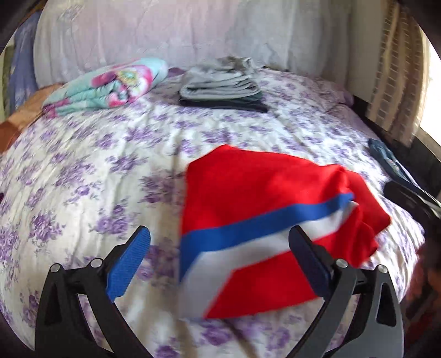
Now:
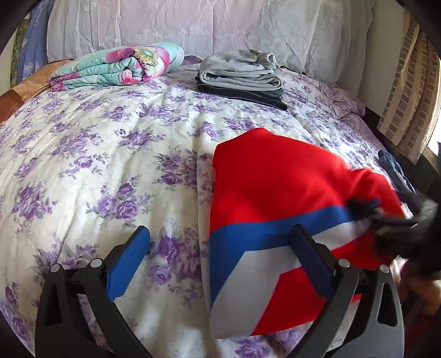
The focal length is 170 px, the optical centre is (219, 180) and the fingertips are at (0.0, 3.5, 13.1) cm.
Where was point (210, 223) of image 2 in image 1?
[181, 231]
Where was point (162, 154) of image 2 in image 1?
[145, 176]
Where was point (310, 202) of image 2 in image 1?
[270, 204]
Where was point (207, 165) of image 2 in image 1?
[182, 182]
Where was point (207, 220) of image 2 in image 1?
[179, 229]
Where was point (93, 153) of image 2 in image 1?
[89, 182]
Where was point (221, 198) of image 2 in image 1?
[189, 210]
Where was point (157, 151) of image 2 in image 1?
[141, 174]
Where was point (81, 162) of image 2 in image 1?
[80, 191]
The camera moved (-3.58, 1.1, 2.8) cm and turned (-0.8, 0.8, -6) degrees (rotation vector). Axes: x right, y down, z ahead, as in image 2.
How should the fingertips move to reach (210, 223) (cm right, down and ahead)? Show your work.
In image 1: (181, 231)
Lens distortion: too large to triangulate
Depth by eye ≈ 11.4 cm
Right of the camera = (x − centre x) × depth / focal length = (210 − 219) × 11.4 / 170 = -0.6 cm
Down from the camera = (y − centre y) × depth / focal length = (223 − 180) × 11.4 / 170 = 2.9 cm
Offset = (right, down, depth) − fingertips = (-0.6, 2.9, 11.4) − (0.0, 3.5, 13.1) = (-0.6, -0.6, -1.7) cm
Would the fingertips close on that exact spot? yes
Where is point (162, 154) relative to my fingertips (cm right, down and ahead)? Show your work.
In image 1: (145, 176)
Lens distortion: too large to triangulate
Depth by eye ≈ 18.4 cm
Right of the camera ≈ -6.4 cm
Down from the camera ≈ -3.0 cm
Offset = (right, down, depth) − fingertips = (-6.4, -3.0, 18.4) − (0.0, 3.5, 13.1) = (-6.4, -6.5, 5.3) cm
Would the fingertips close on that exact spot? no
